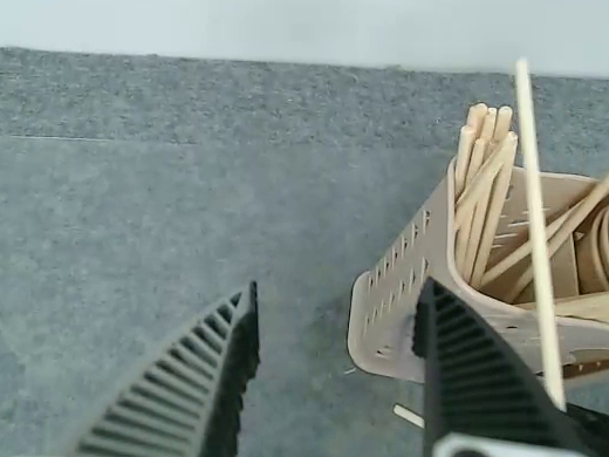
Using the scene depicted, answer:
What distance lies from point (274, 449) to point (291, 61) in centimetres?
31.9

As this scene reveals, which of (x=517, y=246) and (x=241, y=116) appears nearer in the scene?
(x=517, y=246)

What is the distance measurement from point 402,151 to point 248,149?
131 mm

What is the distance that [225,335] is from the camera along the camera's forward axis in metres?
0.106

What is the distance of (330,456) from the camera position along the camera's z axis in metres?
0.331

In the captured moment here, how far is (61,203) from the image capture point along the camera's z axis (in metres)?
0.368

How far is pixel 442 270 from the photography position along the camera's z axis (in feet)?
0.755

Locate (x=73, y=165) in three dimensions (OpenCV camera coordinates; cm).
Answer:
(-16.8, -4.6, 38.3)

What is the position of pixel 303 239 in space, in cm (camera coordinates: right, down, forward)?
(0.0, 0.8, 39.3)

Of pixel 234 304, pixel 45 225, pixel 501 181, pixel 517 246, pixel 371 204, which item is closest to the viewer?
pixel 234 304

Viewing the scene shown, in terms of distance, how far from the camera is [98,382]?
1.060 feet

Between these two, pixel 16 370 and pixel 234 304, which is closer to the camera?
pixel 234 304

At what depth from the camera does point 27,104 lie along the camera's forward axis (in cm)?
39.7

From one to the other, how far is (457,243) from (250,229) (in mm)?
176

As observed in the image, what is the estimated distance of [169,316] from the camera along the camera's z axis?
34.9cm

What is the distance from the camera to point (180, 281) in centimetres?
36.0

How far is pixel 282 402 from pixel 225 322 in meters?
0.246

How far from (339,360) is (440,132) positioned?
0.225 metres

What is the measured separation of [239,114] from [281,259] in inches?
5.20

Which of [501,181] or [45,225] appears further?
[45,225]

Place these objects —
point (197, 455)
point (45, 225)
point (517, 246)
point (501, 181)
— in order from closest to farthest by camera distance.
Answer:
1. point (197, 455)
2. point (501, 181)
3. point (517, 246)
4. point (45, 225)

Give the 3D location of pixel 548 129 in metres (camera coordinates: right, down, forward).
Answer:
(0.227, -0.092, 0.493)

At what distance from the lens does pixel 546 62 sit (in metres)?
0.515
